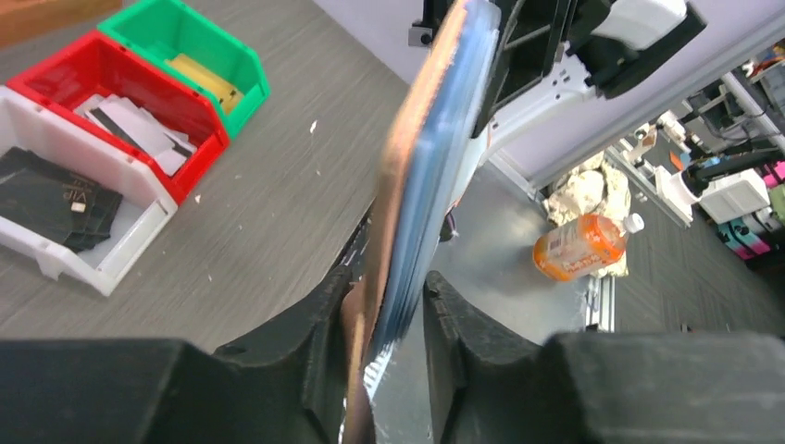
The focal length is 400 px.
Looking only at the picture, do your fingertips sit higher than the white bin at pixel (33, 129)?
No.
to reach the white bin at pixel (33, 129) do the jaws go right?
No
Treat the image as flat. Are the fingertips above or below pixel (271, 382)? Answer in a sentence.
In the image, the fingertips are above pixel (271, 382).
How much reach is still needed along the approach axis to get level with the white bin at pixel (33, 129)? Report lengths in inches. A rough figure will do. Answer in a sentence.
The forward distance from the fingertips along the gripper's axis to the white bin at pixel (33, 129) is 10 in.
